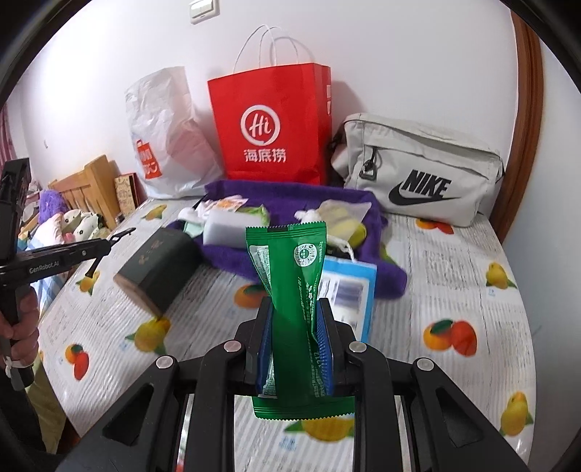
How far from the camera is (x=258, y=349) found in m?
0.077

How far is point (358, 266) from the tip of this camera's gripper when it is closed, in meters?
0.122

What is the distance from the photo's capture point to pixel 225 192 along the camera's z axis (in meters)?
0.470

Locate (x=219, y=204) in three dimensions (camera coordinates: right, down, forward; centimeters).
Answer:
(-12.9, -7.3, 36.5)

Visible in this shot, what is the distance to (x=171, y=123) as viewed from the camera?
0.360m

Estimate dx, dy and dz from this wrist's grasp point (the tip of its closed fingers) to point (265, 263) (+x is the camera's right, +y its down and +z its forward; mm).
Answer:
(-19, -27, 6)

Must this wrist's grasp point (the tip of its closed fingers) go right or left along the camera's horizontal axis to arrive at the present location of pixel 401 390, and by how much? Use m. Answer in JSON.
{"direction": "right", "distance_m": 0.038}

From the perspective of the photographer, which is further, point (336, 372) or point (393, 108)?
point (393, 108)

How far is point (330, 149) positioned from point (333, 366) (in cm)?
45.5

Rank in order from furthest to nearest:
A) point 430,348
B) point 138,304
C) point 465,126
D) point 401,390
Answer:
point 465,126, point 138,304, point 430,348, point 401,390

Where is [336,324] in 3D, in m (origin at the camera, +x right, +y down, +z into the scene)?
(0.019, 0.035, 0.096)

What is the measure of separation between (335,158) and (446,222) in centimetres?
25.5

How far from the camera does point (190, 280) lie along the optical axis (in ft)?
1.012

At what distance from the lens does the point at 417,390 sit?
54 mm

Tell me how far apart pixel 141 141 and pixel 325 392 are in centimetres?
55.3

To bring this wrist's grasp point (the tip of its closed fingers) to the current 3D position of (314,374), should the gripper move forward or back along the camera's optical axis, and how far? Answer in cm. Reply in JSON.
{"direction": "back", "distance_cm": 3.2}

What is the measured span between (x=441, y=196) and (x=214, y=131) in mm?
568

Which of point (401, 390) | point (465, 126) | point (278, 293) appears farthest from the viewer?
point (465, 126)

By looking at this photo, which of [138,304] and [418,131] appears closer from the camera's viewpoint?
[138,304]

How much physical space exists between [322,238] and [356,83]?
435mm

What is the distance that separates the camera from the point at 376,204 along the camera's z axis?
35.8 cm

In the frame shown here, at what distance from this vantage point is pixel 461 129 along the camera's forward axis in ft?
1.167

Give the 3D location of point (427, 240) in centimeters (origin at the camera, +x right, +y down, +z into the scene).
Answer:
(22.8, -1.0, 33.9)

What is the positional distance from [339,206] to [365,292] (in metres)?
0.173

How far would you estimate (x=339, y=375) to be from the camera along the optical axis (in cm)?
6.7

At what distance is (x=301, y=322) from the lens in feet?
0.372

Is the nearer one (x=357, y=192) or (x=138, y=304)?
(x=138, y=304)
